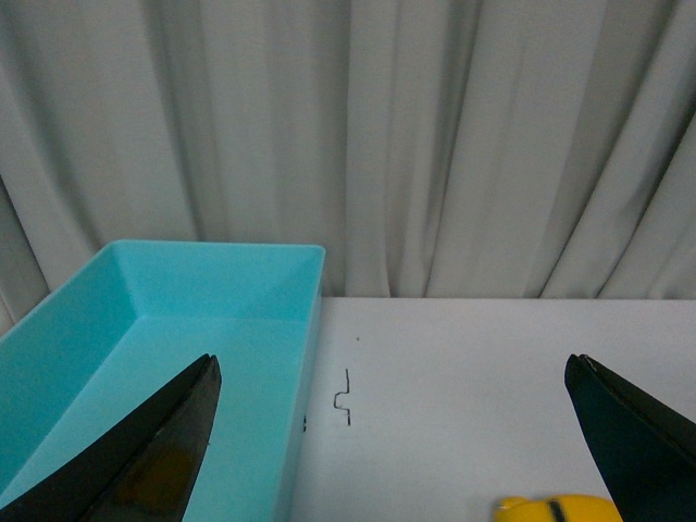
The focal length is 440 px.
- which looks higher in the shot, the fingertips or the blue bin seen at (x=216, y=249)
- the blue bin seen at (x=216, y=249)
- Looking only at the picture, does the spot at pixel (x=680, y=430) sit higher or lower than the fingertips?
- lower
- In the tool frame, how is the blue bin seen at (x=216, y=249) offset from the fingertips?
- 6.0 in to the left, then 6.1 in down, then 13.8 in forward
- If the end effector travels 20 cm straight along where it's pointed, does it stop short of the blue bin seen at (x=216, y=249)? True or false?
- true
